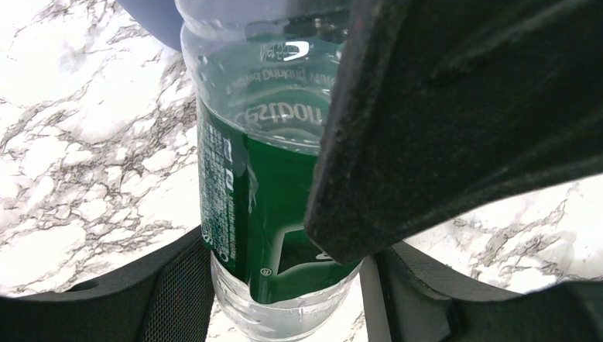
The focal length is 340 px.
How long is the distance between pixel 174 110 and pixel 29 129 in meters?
0.182

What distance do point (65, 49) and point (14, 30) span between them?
0.257 feet

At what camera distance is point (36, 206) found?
0.390m

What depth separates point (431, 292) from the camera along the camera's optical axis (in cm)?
6.6

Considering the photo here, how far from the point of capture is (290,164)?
7.9cm

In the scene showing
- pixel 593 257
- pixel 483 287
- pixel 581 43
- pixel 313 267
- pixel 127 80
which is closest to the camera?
pixel 581 43

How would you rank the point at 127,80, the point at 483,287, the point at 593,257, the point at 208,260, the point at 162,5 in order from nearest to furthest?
1. the point at 483,287
2. the point at 208,260
3. the point at 162,5
4. the point at 593,257
5. the point at 127,80

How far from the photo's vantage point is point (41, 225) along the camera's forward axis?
0.386 meters

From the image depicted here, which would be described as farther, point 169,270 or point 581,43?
point 169,270

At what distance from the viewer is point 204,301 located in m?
0.118

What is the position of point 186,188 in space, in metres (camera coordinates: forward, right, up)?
(0.381, -0.129, -0.020)

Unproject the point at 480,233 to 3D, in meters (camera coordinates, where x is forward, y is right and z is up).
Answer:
(0.346, 0.188, -0.066)

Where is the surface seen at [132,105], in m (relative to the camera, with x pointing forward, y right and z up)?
(0.407, -0.203, 0.078)

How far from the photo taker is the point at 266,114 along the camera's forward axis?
8.1 cm

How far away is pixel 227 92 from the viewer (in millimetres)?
83

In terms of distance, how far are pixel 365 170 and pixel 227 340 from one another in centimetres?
35.4

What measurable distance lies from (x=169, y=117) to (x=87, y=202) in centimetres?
13.4

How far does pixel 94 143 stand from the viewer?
401mm

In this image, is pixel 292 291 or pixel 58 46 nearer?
pixel 292 291

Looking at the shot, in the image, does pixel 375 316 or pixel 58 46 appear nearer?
pixel 375 316

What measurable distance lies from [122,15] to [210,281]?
435mm

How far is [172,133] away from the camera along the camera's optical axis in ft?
1.298

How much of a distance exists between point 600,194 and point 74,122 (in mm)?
598
